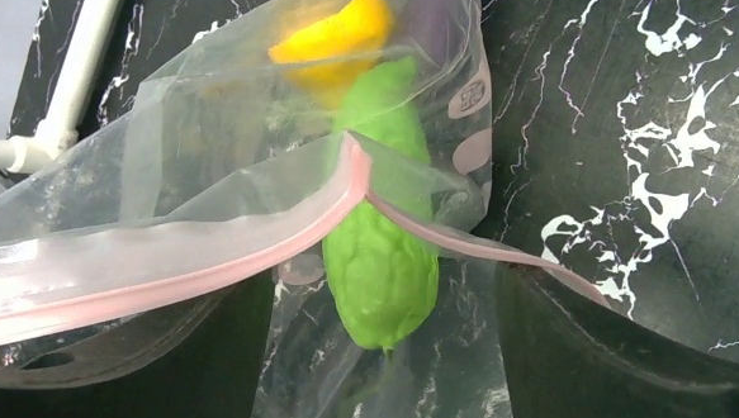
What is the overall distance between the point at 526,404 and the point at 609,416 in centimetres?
4.4

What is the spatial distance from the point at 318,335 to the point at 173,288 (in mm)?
284

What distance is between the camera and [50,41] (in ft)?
1.843

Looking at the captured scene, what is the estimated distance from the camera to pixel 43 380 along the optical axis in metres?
0.063

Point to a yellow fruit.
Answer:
(339, 32)

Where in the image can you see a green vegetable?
[383,247]

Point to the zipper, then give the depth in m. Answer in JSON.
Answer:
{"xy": [169, 291], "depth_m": 0.105}

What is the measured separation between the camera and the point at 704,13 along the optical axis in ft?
0.841

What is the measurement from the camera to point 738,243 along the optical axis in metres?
0.250

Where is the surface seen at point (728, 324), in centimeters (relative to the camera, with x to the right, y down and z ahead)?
(16.9, 5.5, 25.3)

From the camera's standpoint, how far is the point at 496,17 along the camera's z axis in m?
0.312

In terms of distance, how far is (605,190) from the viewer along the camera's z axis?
0.282m

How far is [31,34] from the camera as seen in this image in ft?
1.923

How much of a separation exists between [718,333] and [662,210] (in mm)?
63

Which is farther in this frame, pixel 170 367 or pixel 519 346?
pixel 519 346

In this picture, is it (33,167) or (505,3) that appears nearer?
(505,3)

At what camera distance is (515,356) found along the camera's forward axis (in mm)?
124

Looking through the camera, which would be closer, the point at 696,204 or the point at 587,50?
the point at 696,204

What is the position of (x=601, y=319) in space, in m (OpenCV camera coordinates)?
(0.040, 0.019, 0.094)

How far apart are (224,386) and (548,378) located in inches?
2.40
